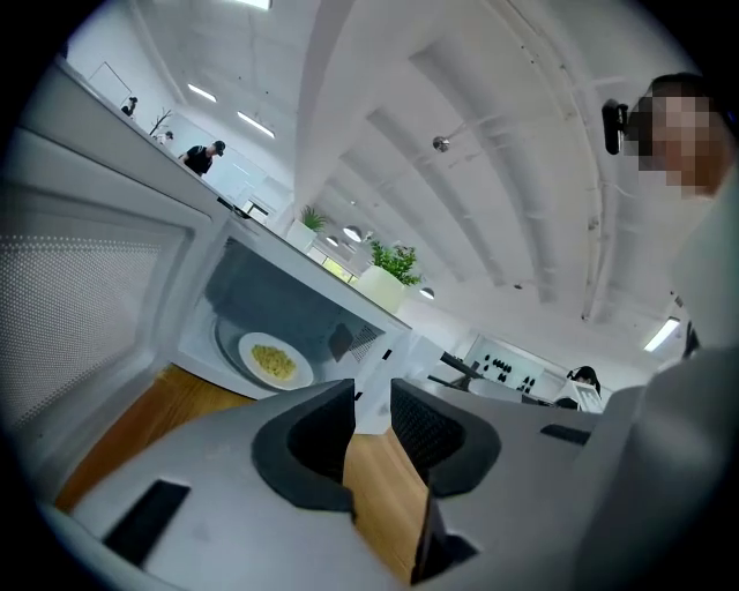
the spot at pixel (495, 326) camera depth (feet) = 14.5
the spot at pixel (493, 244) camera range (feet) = 10.5
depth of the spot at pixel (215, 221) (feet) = 0.5
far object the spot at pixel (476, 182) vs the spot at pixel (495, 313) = spot at pixel (495, 313)
